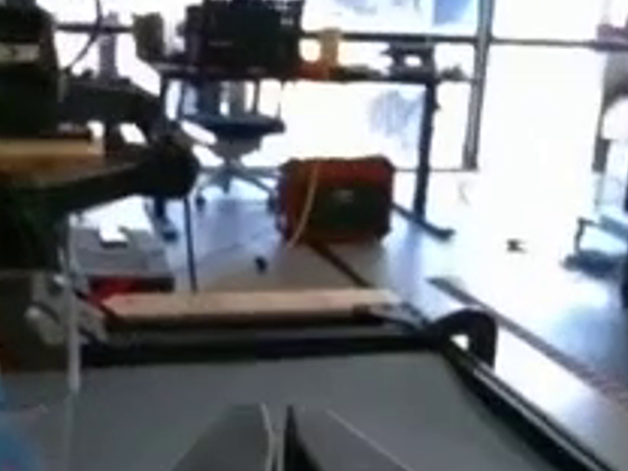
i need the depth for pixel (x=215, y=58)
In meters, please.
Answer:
3.746
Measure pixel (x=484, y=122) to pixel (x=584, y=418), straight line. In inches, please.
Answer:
87.3
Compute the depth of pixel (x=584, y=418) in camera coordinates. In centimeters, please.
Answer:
286.5
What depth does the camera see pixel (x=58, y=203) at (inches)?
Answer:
30.1
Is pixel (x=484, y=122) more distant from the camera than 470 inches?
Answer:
No
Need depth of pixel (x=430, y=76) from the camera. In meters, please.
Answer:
4.446
